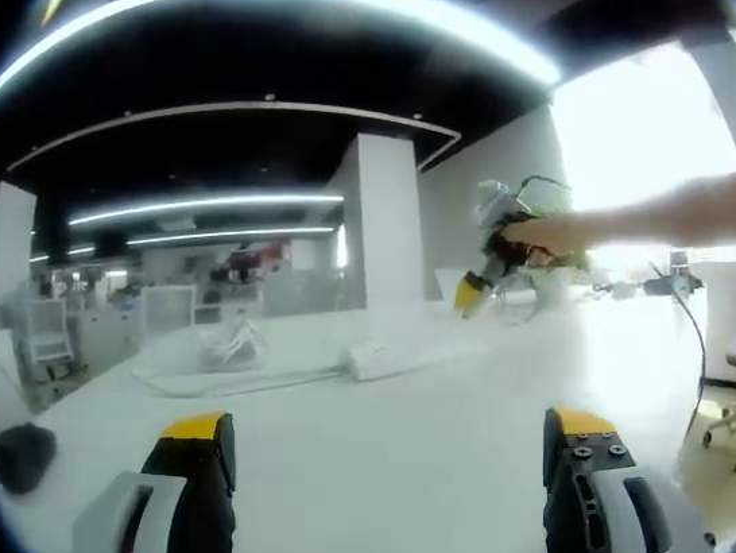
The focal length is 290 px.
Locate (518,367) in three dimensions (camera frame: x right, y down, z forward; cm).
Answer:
(19.4, 11.8, 32.0)

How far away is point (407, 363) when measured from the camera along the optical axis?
0.363m

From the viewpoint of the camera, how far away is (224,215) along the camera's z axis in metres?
4.124

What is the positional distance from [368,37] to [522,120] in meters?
1.612

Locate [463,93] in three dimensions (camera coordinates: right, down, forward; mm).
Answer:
(914, -1814, 2288)

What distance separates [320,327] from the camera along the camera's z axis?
0.782 m

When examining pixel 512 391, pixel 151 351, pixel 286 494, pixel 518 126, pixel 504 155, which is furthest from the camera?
pixel 504 155

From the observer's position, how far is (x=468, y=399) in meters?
0.257

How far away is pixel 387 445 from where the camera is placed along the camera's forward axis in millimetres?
194

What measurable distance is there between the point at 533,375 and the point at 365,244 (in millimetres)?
3011

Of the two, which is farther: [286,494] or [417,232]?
[417,232]

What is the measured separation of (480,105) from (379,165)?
140.4 cm

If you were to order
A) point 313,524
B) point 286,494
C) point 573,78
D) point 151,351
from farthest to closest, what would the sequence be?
point 573,78 > point 151,351 > point 286,494 > point 313,524

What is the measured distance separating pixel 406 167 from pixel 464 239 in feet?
3.792

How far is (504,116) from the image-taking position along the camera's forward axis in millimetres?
2337

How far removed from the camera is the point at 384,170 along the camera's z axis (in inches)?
130.26

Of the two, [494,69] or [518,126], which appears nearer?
[494,69]

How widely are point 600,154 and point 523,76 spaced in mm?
1004

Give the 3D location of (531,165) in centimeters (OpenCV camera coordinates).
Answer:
(151.3, -105.1, 220.2)

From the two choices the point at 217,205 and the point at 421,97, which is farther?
the point at 217,205

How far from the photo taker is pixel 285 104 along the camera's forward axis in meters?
2.321

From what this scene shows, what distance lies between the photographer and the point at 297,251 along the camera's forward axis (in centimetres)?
460.8

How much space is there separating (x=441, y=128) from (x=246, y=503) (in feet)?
11.249
